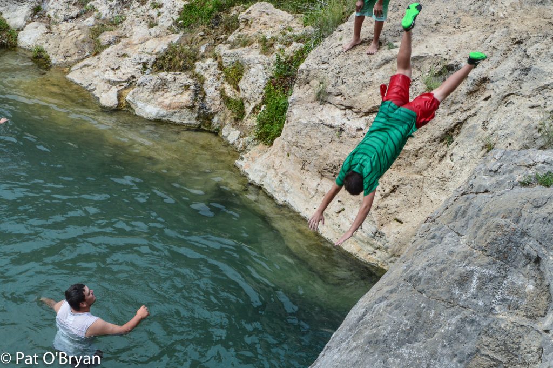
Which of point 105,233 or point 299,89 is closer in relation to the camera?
point 105,233

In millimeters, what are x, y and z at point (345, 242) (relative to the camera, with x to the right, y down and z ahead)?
(1255, 1064, 8422)

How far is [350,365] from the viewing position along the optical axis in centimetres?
463

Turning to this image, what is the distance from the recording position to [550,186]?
4.96 metres

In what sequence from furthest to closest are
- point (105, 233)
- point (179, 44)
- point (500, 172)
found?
point (179, 44) > point (105, 233) > point (500, 172)

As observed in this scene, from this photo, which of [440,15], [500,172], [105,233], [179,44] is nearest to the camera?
[500,172]

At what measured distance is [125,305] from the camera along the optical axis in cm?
658

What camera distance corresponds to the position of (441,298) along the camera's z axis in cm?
467

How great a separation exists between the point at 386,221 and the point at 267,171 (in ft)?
9.56

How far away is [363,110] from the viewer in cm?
896

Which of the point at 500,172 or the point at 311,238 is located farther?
the point at 311,238

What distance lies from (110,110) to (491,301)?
1064 centimetres

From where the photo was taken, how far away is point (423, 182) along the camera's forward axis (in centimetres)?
805

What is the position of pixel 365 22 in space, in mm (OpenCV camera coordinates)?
(1970, -3568, 10328)

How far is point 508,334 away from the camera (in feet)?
13.8

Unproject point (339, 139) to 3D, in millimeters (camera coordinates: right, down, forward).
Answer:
(1232, -871, 9047)

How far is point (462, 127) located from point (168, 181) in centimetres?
567

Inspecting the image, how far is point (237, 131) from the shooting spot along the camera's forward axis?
1155 centimetres

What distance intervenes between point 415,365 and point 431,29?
23.1 feet

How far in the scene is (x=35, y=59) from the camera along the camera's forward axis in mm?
14758

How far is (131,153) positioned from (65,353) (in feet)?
17.8

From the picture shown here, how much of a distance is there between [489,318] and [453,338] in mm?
374
